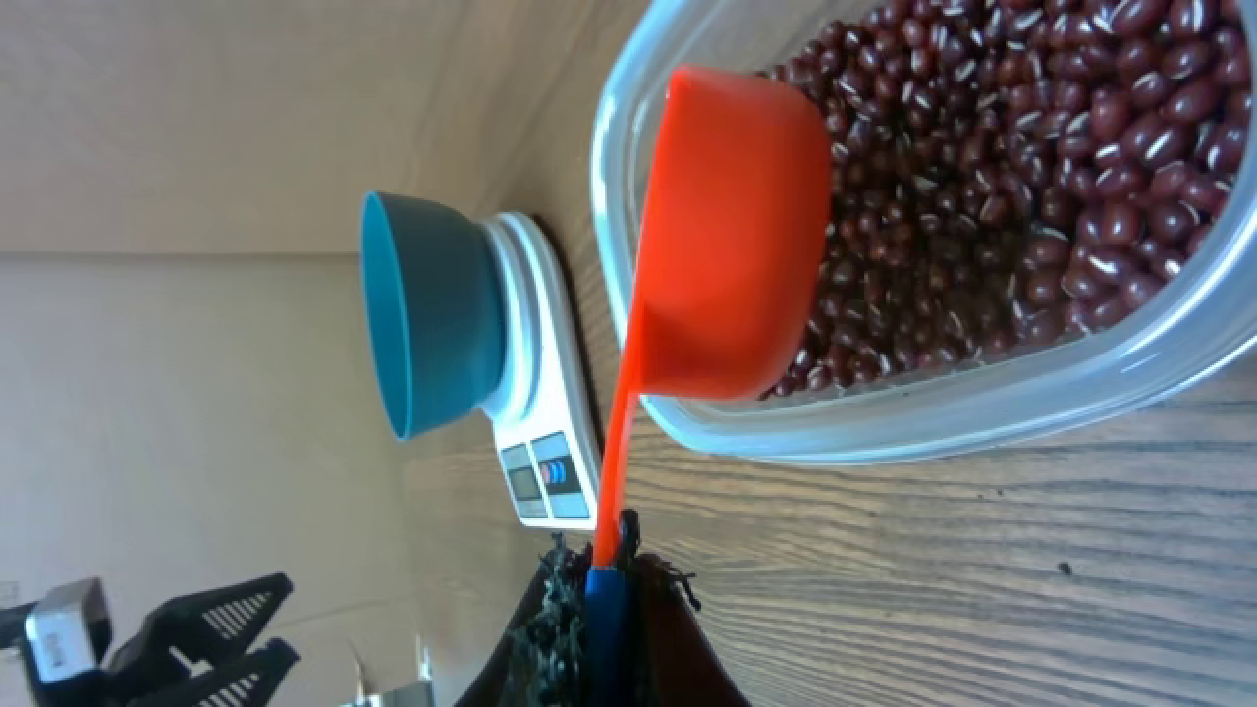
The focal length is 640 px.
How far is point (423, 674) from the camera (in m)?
1.12
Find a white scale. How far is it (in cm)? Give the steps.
Position in the image: (535, 409)
Edges: (499, 215), (559, 528)
Span in the image = √((559 - 499)² + (528 - 215)²) = 319 px
Physical span ≈ 21.1 cm
Depth = focal length · physical span / span in the image = 640 · 21.1 / 319 = 42.3 cm
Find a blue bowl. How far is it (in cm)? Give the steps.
Position in the image: (429, 273)
Edges: (421, 200), (448, 421)
Span in the image = √((448 - 421)² + (421 - 200)²) = 223 px
Physical span ≈ 13.7 cm
Depth = focal length · physical span / span in the image = 640 · 13.7 / 223 = 39.3 cm
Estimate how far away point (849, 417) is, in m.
0.12
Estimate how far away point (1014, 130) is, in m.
0.14
